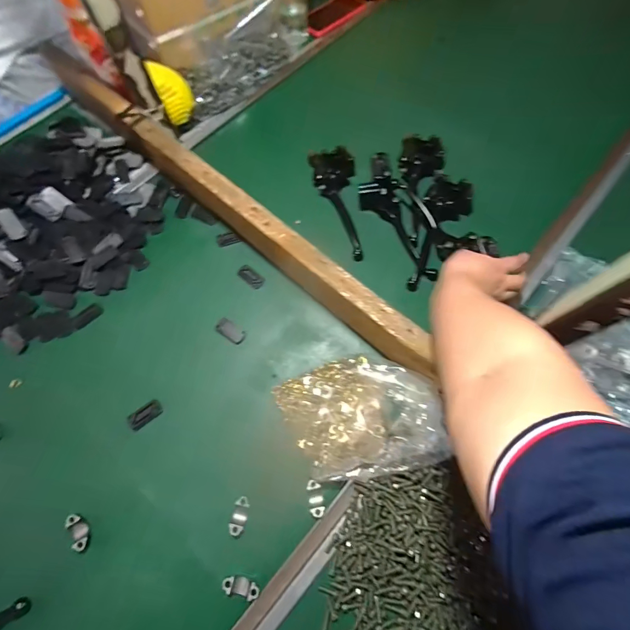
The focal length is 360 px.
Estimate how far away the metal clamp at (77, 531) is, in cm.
45.4
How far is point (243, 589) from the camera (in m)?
0.429
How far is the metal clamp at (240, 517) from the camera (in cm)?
46.4
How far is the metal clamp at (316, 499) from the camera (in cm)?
46.5
